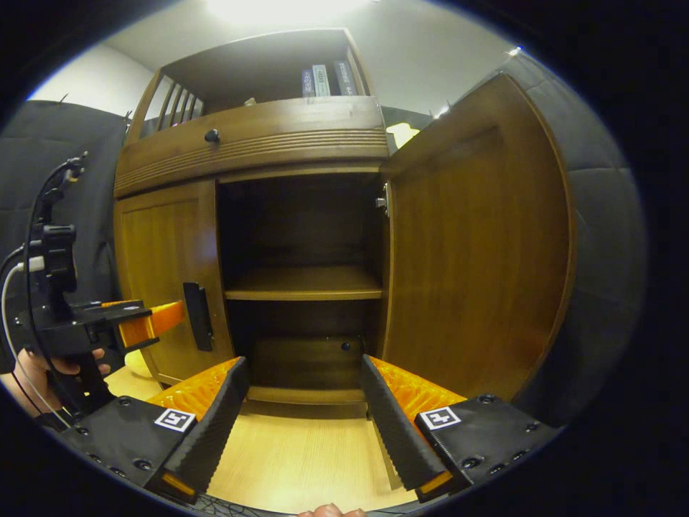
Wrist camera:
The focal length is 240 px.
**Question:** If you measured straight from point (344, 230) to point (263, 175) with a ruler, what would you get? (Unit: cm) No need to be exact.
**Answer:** Looks like 40 centimetres.

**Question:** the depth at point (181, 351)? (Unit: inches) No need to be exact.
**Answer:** Maybe 13 inches.

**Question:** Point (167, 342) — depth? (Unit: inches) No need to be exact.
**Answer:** Around 13 inches.

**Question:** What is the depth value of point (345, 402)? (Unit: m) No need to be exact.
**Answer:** Looks like 0.40 metres.

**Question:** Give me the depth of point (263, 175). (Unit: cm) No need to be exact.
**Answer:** It's roughly 31 centimetres from the lens.

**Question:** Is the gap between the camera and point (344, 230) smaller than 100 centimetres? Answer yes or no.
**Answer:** Yes

